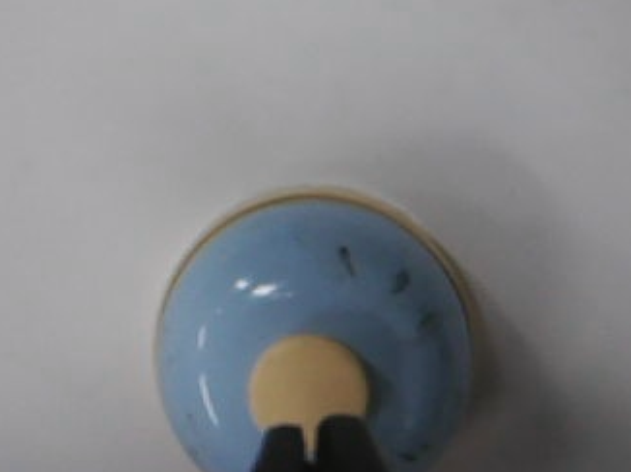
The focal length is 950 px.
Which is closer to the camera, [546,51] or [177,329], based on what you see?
[177,329]

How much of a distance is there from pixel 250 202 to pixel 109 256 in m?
0.031

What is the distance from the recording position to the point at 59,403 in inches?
7.74

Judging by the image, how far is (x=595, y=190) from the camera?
0.638ft

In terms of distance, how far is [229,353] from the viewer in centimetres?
15.9

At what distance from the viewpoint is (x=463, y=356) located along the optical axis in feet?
0.564

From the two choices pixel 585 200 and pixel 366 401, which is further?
pixel 585 200

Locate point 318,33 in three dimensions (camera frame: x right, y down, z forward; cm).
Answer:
(0.1, -4.1, 19.3)

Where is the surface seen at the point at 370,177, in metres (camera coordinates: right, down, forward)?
(0.011, -0.012, 0.194)

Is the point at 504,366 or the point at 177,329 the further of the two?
the point at 504,366

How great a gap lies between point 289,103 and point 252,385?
0.215 feet

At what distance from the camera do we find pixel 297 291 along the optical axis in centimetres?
15.9

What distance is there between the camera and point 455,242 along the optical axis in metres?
0.195

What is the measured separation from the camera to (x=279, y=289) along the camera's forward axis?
160 mm

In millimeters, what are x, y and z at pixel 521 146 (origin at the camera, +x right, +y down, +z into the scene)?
(42, -18, 194)

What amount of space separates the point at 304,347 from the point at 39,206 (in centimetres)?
7.3

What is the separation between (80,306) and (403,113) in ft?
0.253

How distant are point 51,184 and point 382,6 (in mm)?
76

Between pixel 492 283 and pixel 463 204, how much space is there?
0.69 inches

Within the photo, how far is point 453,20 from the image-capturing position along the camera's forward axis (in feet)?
0.633

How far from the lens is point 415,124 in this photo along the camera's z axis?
0.194 metres
